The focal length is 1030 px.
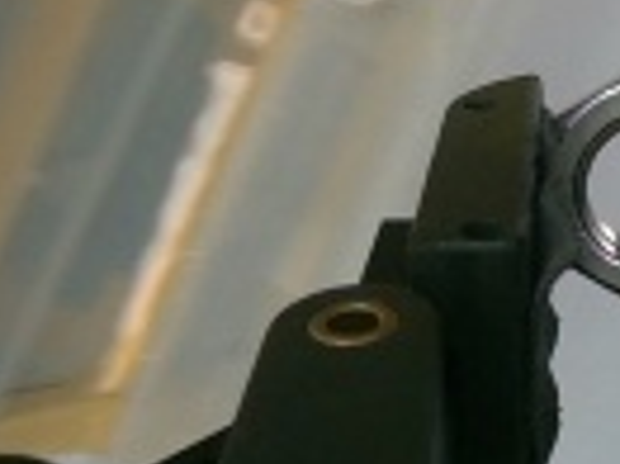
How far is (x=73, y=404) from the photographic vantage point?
0.295 metres

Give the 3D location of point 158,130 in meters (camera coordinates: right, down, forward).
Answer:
(-0.036, -0.026, 0.275)

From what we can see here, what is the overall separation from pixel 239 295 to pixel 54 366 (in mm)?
92

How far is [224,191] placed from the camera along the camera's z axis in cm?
31.8

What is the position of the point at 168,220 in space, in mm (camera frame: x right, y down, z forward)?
(-37, -3, 303)

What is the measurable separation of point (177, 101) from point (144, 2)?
40mm

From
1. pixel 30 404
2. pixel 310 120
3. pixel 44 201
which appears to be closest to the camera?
pixel 44 201

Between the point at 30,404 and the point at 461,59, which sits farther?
the point at 461,59

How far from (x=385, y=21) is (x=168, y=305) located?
0.451 ft

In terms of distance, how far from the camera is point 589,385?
0.384 metres

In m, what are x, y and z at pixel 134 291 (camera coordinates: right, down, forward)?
(-0.046, 0.016, 0.307)

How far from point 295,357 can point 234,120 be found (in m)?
0.235

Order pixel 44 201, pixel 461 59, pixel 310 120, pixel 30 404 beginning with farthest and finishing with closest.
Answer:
1. pixel 461 59
2. pixel 310 120
3. pixel 30 404
4. pixel 44 201

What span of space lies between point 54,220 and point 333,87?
0.459ft

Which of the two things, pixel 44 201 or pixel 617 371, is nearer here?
pixel 44 201

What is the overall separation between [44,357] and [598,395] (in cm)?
20.3

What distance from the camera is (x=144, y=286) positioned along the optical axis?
0.309m

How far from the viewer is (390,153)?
408 mm

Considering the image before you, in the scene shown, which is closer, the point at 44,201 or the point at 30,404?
the point at 44,201

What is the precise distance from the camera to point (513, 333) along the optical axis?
8.6cm

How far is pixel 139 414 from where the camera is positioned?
32.5 cm

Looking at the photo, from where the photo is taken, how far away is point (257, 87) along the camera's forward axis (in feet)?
1.019

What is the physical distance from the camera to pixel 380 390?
0.240 feet
